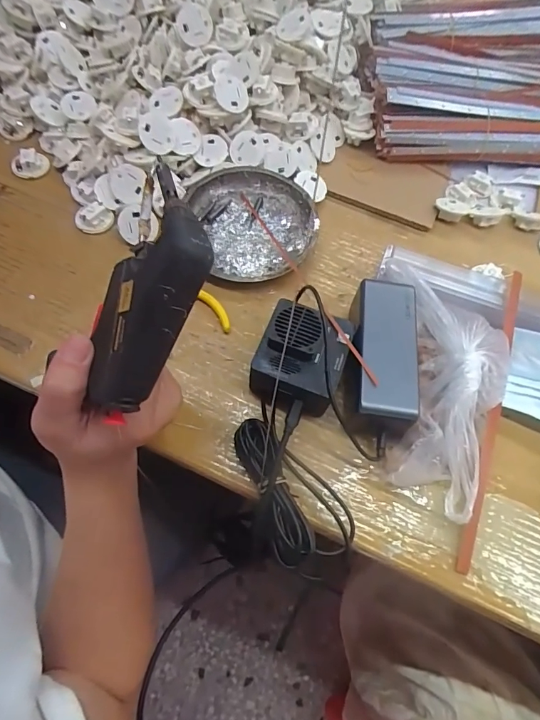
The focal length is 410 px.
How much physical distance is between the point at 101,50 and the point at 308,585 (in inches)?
42.09

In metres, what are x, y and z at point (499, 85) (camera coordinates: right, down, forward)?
(0.291, -0.347, 0.518)

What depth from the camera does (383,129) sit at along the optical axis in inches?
18.59

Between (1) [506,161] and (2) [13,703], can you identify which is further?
(1) [506,161]

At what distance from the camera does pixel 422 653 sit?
0.511m

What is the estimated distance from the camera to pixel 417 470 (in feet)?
1.106

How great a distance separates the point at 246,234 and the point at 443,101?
0.285 metres

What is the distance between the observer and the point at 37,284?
395 mm

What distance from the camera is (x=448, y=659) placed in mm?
486

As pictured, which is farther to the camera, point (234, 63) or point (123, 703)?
point (234, 63)

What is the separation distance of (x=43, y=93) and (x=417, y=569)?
61.9 centimetres

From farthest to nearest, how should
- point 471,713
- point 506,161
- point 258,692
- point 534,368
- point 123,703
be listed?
point 258,692 → point 506,161 → point 471,713 → point 534,368 → point 123,703

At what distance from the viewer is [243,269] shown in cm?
42.3

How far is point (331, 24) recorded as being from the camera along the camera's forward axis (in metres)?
0.482

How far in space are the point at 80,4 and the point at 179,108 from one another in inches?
7.88

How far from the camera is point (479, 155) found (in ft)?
1.622

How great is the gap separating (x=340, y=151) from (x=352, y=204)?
0.082 m

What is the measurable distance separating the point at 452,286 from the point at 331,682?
92.9 centimetres

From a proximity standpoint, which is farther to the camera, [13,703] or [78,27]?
[78,27]

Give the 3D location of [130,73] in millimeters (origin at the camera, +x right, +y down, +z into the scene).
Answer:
(-155, -318, 455)

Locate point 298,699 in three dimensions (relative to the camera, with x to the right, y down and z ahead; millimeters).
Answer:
(63, 736, 887)

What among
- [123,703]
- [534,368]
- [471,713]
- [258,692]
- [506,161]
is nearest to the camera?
[123,703]

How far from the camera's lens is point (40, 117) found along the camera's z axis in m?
0.457
